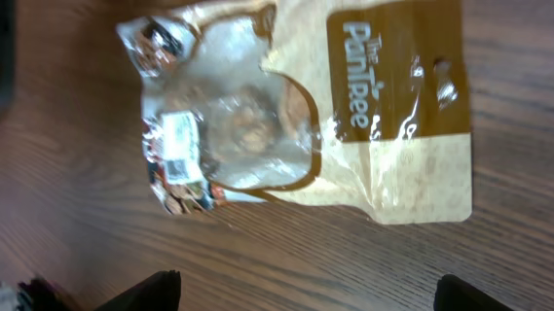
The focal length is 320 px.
| the white label at x=180, y=136 forward offset from the jaw tips along the tool axis | 13.8 cm |
| the beige snack pouch up/down offset (gripper frame) | up by 3.9 cm |
| the beige snack pouch approach depth from fingertips | 10.6 cm |
| the white label at x=180, y=136 L/R of the gripper | left |
| the beige snack pouch lateral displacement from the fingertips | left by 0.2 cm |
| the white label at x=180, y=136 vertical offset from gripper line, tool frame | up by 0.4 cm |
